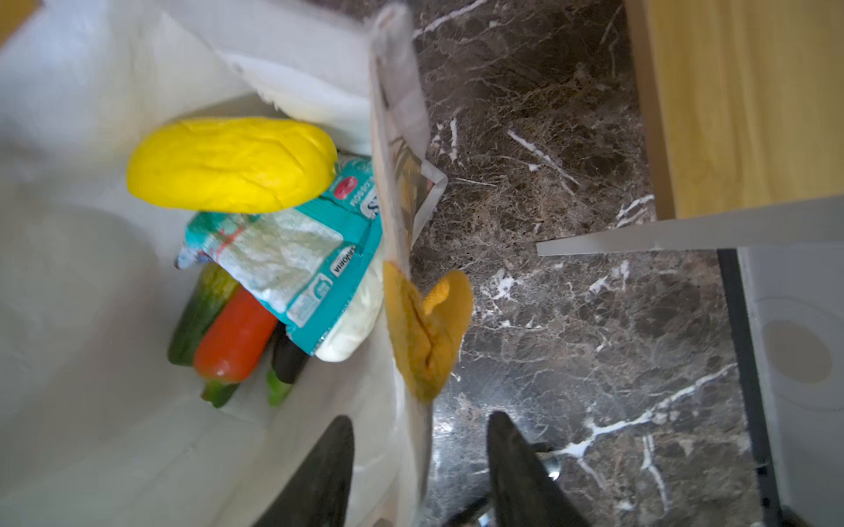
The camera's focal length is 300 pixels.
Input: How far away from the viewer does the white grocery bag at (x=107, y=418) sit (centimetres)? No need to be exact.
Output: 18
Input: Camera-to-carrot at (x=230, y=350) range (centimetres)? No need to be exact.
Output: 21
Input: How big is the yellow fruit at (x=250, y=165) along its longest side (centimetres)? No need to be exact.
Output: 12
